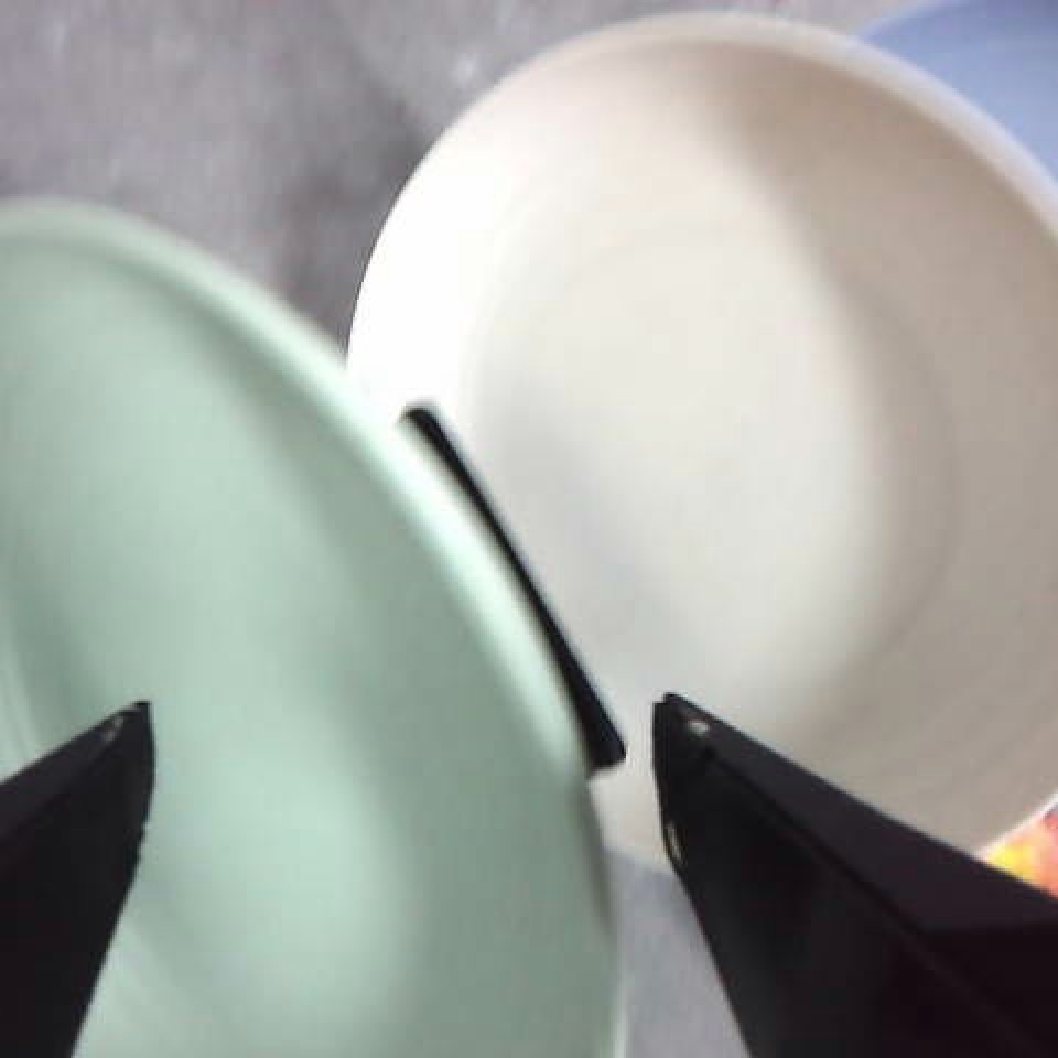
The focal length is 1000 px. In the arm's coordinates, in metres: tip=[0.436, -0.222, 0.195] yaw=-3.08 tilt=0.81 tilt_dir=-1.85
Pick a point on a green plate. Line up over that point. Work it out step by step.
Green plate: pixel (236, 728)
Where the gripper would land: (288, 827)
Error right in the picture ≈ -0.010 m
Error up in the picture ≈ 0.018 m
Picture right, in the arm's axes = (cos(yaw), sin(yaw)) = (cos(-3.08), sin(-3.08)) = (-0.998, -0.062)
Picture up, in the arm's axes = (-sin(yaw), cos(yaw)) = (0.062, -0.998)
Move = error right × picture right + error up × picture up = -0.010 × (-0.998, -0.062) + 0.018 × (0.062, -0.998) = (0.011, -0.017) m
New position = tip + move = (0.436, -0.222) + (0.011, -0.017) = (0.447, -0.239) m
Length of the move = √(0.011² + (-0.017)²) = 0.02025 m
Lined up before moving (within 0.02 m)? 0.02025 ≥ 0.02, so no
